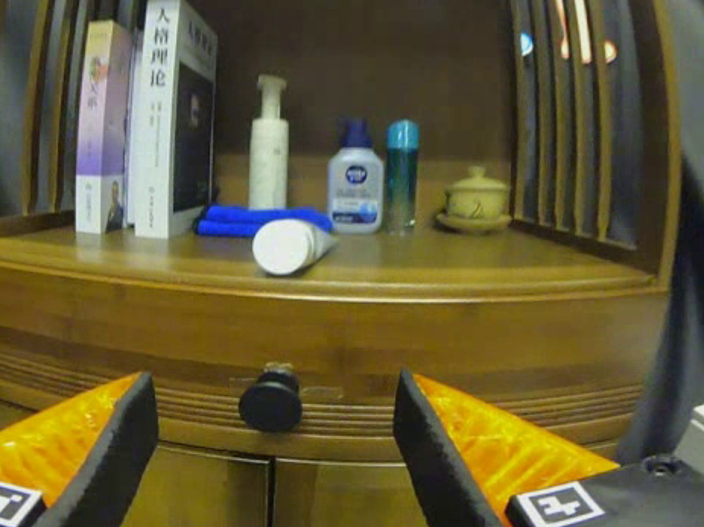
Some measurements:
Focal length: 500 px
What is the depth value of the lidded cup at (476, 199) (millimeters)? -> ~561 millimeters
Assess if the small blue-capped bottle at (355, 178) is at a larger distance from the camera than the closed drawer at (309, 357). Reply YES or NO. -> YES
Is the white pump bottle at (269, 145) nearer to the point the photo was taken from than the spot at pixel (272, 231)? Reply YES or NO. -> NO
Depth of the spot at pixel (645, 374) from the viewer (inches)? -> ~13.0 inches
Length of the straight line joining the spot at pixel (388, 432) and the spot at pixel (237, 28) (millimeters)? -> ~613 millimeters
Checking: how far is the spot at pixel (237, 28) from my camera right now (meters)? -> ~0.612 meters
